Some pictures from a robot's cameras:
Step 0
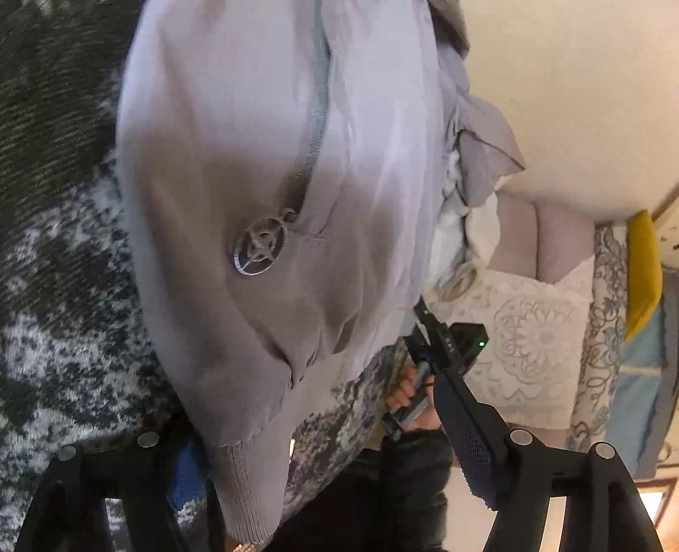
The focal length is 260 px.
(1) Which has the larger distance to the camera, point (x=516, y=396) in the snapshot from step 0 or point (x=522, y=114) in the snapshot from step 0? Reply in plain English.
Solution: Probably point (x=516, y=396) in the snapshot from step 0.
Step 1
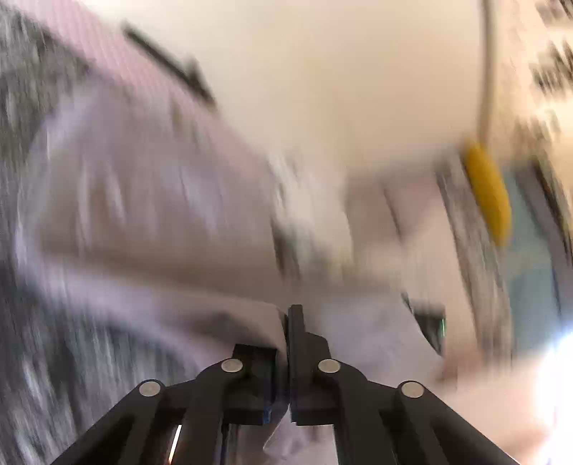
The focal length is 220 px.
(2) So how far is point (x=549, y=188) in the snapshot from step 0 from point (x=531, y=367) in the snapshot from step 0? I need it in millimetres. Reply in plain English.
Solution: Just about 543 mm.
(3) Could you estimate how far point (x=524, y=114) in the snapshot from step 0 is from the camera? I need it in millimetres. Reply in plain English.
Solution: Estimated at 471 mm.
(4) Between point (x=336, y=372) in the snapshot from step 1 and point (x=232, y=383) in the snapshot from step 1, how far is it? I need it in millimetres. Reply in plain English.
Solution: They're about 37 mm apart.
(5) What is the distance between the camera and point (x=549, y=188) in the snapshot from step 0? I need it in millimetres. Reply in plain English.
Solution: About 631 mm from the camera.
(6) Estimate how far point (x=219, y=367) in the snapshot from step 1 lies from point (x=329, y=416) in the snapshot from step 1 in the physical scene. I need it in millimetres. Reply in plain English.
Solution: Looks like 43 mm.
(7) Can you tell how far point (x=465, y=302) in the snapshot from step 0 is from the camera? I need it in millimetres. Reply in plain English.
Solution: About 693 mm.
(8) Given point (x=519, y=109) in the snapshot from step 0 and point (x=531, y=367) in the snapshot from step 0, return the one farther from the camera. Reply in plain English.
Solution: I'd go with point (x=531, y=367) in the snapshot from step 0.
